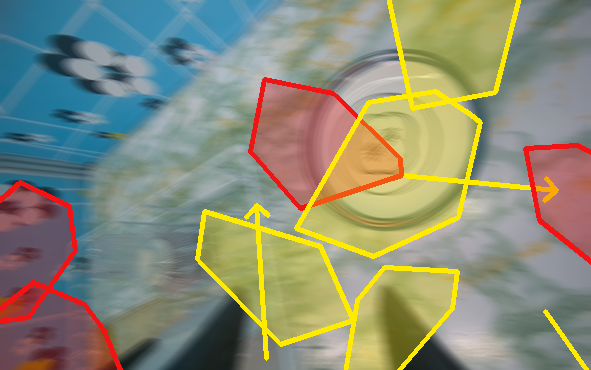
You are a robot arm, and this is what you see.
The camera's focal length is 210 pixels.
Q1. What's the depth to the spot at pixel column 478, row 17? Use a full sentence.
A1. Measured from the camera, the spot at pixel column 478, row 17 is 23.6 cm away.

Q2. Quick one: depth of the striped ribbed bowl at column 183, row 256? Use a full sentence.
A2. Looking through the camera, the striped ribbed bowl at column 183, row 256 is about 34.0 cm away.

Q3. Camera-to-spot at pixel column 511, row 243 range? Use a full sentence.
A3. The depth at the spot at pixel column 511, row 243 is 20.4 cm.

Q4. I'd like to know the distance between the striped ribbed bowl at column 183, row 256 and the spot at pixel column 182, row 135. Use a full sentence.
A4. distance from the striped ribbed bowl at column 183, row 256 to the spot at pixel column 182, row 135 is roughly 26.3 cm

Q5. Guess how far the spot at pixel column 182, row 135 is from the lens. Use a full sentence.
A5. Along the camera's viewing axis, the spot at pixel column 182, row 135 is 46.9 cm out.

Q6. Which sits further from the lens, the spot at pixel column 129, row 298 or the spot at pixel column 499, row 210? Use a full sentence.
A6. Between the spot at pixel column 499, row 210 and the spot at pixel column 129, row 298, the greater distance from the camera belongs to the spot at pixel column 129, row 298.

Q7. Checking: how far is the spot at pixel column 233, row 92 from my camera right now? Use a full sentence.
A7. The range from the camera to the spot at pixel column 233, row 92 is 40.8 cm.

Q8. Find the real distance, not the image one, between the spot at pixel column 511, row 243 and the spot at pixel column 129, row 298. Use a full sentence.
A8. Going straight from the spot at pixel column 511, row 243 to the spot at pixel column 129, row 298 covers 74.0 cm.

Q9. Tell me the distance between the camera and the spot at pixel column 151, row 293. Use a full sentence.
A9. Seen from the camera, the spot at pixel column 151, row 293 lies at a depth of 46.3 cm.

